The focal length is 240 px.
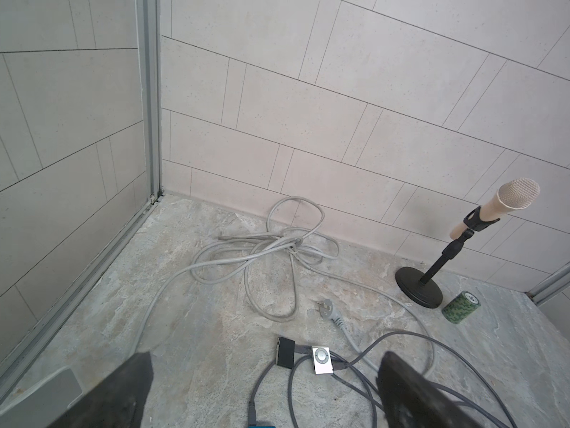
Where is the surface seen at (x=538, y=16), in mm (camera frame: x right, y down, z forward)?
(428, -314, 464)

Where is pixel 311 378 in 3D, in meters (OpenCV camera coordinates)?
(0.040, 0.243, 0.370)

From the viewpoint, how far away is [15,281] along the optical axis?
27.9cm

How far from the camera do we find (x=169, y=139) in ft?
1.92

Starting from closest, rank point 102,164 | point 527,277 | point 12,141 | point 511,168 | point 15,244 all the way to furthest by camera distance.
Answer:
point 12,141
point 15,244
point 102,164
point 511,168
point 527,277

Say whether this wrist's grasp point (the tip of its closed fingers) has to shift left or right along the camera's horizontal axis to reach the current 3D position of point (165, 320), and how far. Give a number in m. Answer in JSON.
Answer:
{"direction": "left", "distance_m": 0.186}

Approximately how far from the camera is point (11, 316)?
28.3 centimetres

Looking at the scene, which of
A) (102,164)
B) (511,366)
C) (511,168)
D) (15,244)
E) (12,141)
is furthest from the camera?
(511,168)

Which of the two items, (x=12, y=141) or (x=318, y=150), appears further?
(x=318, y=150)

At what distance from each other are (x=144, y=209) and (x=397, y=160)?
2.032 ft

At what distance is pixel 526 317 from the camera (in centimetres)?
65.9

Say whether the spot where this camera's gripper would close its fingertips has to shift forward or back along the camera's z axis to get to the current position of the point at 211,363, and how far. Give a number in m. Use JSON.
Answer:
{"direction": "forward", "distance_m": 0.245}

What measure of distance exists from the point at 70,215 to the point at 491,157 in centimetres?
84.7

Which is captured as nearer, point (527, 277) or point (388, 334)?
point (388, 334)

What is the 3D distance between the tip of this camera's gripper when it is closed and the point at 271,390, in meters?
0.31

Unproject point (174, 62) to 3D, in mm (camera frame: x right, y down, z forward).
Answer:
(-237, -301, 503)

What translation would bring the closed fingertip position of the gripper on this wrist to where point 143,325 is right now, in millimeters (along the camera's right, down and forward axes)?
(-204, 102, 241)

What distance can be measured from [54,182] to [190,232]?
25.6 cm

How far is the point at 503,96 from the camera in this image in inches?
20.83

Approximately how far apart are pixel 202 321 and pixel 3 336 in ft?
0.85

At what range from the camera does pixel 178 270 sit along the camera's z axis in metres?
0.44

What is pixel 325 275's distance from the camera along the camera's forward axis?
549mm

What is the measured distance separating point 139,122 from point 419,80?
22.68 inches

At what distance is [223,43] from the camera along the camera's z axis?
1.616 feet

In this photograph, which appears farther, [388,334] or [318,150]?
[318,150]

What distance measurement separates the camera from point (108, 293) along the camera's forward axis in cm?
36.4

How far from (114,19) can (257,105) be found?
0.923 feet
